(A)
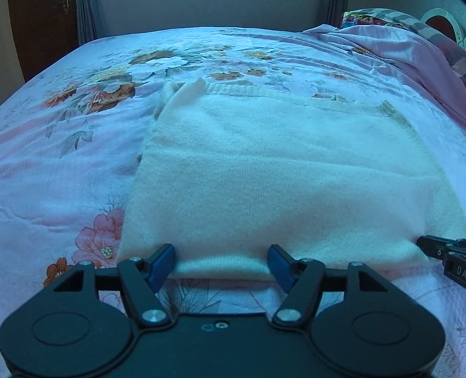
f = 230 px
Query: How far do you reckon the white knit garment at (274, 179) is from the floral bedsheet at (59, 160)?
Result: 24.9 centimetres
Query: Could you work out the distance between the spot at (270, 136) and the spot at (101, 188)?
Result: 17.8 centimetres
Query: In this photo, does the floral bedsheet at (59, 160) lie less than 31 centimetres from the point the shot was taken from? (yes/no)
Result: Yes
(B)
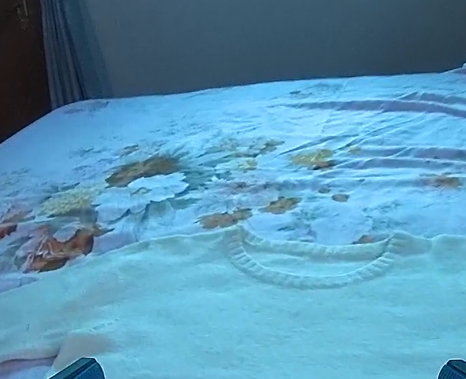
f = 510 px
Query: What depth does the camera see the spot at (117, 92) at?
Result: 213.4 centimetres
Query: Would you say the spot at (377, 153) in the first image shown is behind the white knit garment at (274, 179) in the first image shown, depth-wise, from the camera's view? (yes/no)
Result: Yes
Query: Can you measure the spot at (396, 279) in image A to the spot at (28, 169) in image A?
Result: 41.6 centimetres
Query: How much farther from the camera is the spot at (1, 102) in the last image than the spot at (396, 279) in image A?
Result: 215.4 centimetres
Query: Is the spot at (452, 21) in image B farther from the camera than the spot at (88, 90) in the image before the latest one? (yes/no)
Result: Yes
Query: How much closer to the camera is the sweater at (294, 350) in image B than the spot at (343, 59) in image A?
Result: 23.9 centimetres
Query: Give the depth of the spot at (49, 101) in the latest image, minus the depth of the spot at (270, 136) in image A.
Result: 194.9 centimetres
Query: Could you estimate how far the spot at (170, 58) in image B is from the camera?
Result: 202.6 centimetres
